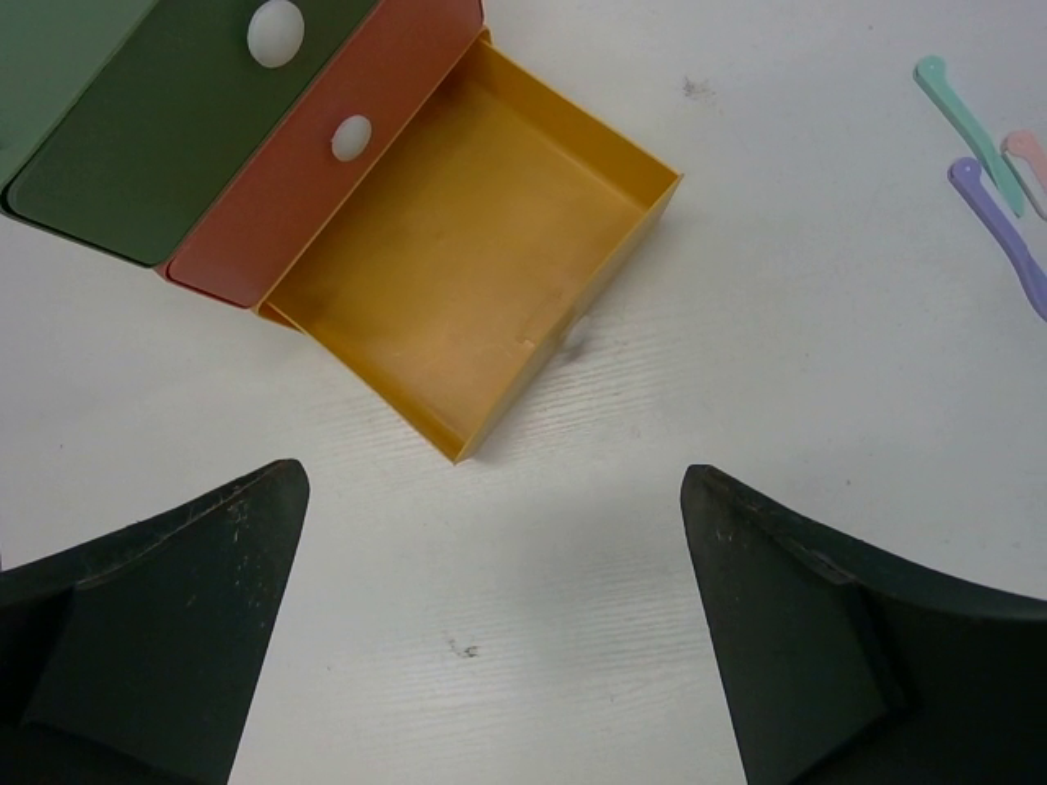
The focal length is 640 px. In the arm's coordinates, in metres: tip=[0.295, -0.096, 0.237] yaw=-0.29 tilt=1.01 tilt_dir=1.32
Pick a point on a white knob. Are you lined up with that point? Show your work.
White knob: at (264, 40)
Going straight down, the gripper lands at: (534, 480)
Offset right in the image: about -0.078 m
Offset up in the image: about 0.139 m
Image right, in the arm's axes = (cos(yaw), sin(yaw)) = (cos(-0.29), sin(-0.29)) = (0.958, -0.286)
Image up, in the arm's axes = (-sin(yaw), cos(yaw)) = (0.286, 0.958)
Move = offset right * image right + offset up * image up = -0.078 * (0.958, -0.286) + 0.139 * (0.286, 0.958) = (-0.035, 0.155) m
Goal = tip + move = (0.295, -0.096) + (-0.035, 0.155) = (0.260, 0.059) m
Distance to move = sqrt((-0.035)^2 + 0.155^2) = 0.159 m
Lined up (within 0.02 m)? 0.159 >= 0.02, so no
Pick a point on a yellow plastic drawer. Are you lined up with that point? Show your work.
Yellow plastic drawer: at (449, 277)
Going straight down, the gripper lands at: (534, 480)
Offset right in the image: about -0.050 m
Offset up in the image: about 0.120 m
Image right, in the arm's axes = (cos(yaw), sin(yaw)) = (cos(-0.29), sin(-0.29)) = (0.958, -0.286)
Image up, in the arm's axes = (-sin(yaw), cos(yaw)) = (0.286, 0.958)
Move = offset right * image right + offset up * image up = -0.050 * (0.958, -0.286) + 0.120 * (0.286, 0.958) = (-0.014, 0.129) m
Goal = tip + move = (0.295, -0.096) + (-0.014, 0.129) = (0.281, 0.033) m
Distance to move = sqrt((-0.014)^2 + 0.129^2) = 0.130 m
Lined up (within 0.02 m)? 0.130 >= 0.02, so no
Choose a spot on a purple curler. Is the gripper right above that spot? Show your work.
Purple curler: at (966, 172)
Going straight down, the gripper lands at: (534, 480)
Offset right in the image: about 0.243 m
Offset up in the image: about 0.172 m
Image right, in the arm's axes = (cos(yaw), sin(yaw)) = (cos(-0.29), sin(-0.29)) = (0.958, -0.286)
Image up, in the arm's axes = (-sin(yaw), cos(yaw)) = (0.286, 0.958)
Move = offset right * image right + offset up * image up = 0.243 * (0.958, -0.286) + 0.172 * (0.286, 0.958) = (0.282, 0.095) m
Goal = tip + move = (0.295, -0.096) + (0.282, 0.095) = (0.577, -0.001) m
Distance to move = sqrt(0.282^2 + 0.095^2) = 0.298 m
Lined up (within 0.02 m)? 0.298 >= 0.02, so no
